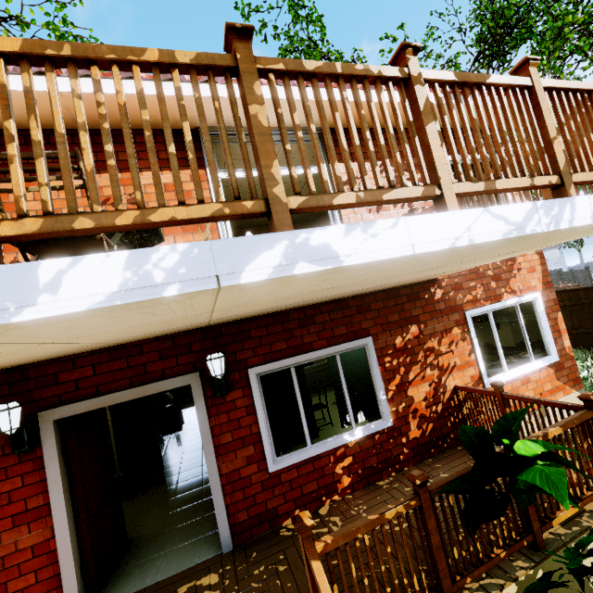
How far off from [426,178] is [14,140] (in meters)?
1.96

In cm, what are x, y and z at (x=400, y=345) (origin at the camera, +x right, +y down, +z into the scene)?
(172, 80, 490)

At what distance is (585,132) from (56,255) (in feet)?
13.6

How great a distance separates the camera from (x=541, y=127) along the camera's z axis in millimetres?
2148

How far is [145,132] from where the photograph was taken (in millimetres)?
1306

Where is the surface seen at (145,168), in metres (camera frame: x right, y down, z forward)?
(-2.10, -1.78, 4.11)

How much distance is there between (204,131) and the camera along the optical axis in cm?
139

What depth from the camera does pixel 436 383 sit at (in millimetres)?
5000

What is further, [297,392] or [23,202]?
[297,392]

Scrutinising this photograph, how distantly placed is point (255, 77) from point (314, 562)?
299 centimetres

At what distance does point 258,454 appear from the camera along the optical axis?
400 centimetres

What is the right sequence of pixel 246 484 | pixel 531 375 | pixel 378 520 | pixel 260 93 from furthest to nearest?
pixel 531 375 > pixel 246 484 > pixel 378 520 > pixel 260 93

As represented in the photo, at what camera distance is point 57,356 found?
3293 millimetres

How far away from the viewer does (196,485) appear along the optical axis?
562cm

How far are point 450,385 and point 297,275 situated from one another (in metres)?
4.81

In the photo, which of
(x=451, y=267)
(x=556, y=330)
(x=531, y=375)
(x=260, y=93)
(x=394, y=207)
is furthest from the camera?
(x=556, y=330)

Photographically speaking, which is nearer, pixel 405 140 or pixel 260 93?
pixel 260 93

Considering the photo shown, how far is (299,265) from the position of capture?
1.34 metres

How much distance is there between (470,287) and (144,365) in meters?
5.56

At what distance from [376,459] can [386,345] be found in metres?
1.72

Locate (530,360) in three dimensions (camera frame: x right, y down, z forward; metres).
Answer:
(4.56, 1.25, 5.78)

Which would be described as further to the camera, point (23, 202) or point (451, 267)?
point (451, 267)

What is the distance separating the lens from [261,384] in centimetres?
430
